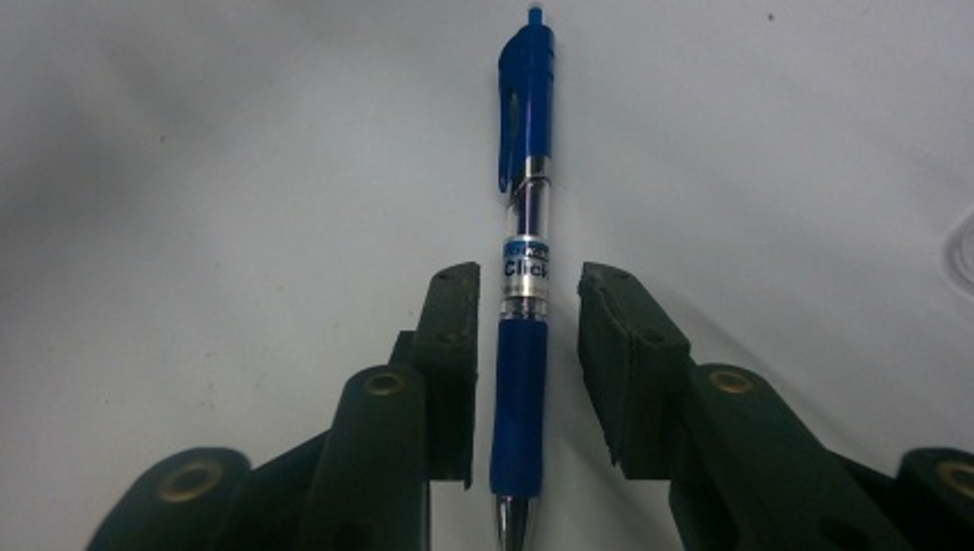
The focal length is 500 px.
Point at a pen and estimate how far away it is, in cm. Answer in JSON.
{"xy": [524, 63], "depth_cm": 13.9}
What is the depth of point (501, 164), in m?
0.14
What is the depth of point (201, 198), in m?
0.17
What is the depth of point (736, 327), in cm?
11.5
